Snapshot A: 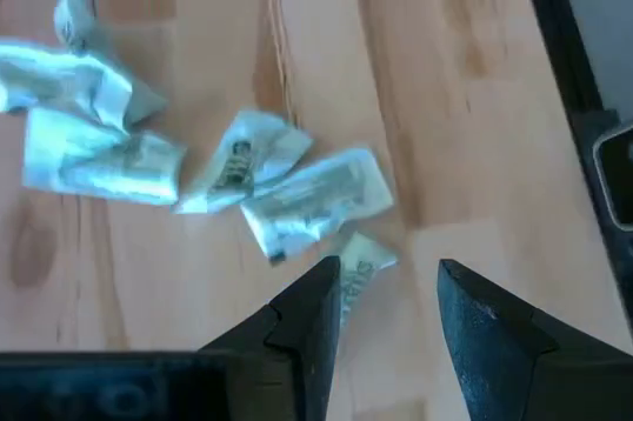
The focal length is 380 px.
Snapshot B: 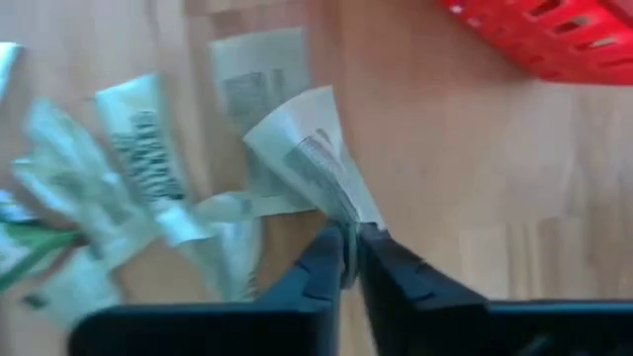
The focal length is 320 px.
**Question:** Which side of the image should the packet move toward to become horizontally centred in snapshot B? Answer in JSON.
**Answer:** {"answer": "right"}

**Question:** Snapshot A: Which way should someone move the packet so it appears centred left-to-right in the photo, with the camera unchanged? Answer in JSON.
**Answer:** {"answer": "right"}

